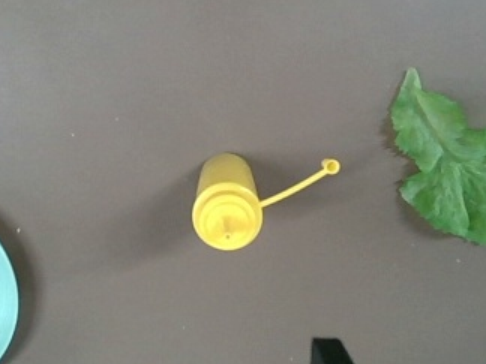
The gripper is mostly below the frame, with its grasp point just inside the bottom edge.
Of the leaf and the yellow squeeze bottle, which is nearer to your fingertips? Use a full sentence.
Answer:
Between the leaf and the yellow squeeze bottle, my fingertips are closest to the yellow squeeze bottle.
